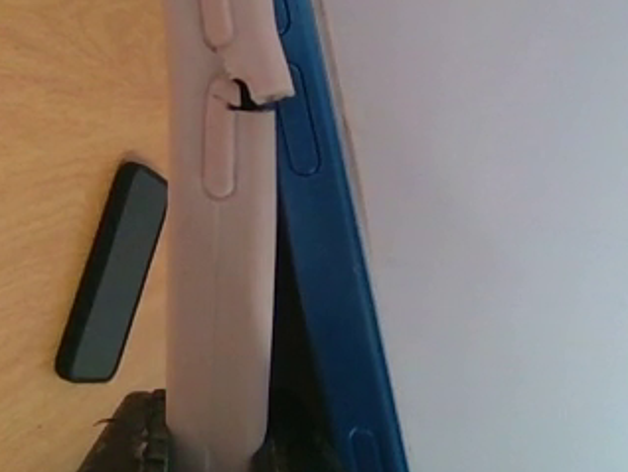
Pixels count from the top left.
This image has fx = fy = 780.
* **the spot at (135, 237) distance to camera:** 52.5 cm
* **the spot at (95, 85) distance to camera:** 44.5 cm
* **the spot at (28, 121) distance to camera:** 39.0 cm
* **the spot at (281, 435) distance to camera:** 8.1 cm
